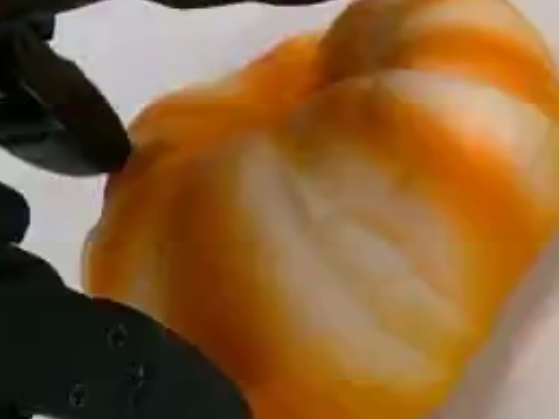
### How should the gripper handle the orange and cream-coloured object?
Grip it gently so that it doesn't get squashed or marked.

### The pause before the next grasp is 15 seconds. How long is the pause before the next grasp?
The pause is 15 seconds.

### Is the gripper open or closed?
The gripper looks open, with its black fingers spread apart.

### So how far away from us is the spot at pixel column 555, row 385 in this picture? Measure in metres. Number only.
0.163

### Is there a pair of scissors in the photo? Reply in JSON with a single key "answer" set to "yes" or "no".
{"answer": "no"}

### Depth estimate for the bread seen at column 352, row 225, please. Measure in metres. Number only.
0.142

